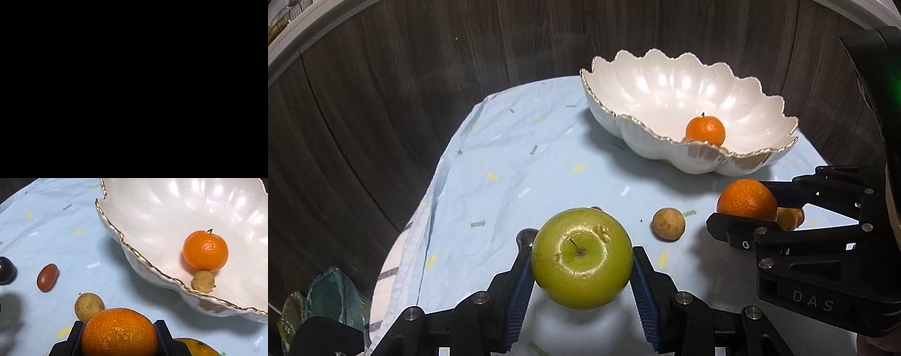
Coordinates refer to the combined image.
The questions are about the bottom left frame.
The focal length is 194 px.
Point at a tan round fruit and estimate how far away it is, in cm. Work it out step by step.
Location: (88, 305)
Edge pixels: (76, 315), (98, 296)
Span in pixels = √((98 - 76)² + (315 - 296)²) = 29 px
Actual span ≈ 2.5 cm
Distance from the camera = focal length × actual span / span in pixels = 194 × 2.5 / 29 = 16.7 cm
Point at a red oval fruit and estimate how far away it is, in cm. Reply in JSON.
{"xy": [47, 277], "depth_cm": 18.3}
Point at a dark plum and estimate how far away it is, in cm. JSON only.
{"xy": [5, 268], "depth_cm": 18.1}
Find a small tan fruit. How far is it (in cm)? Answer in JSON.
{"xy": [203, 280], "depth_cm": 16.7}
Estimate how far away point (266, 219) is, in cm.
22.6
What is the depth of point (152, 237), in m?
0.223
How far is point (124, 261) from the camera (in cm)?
21.2
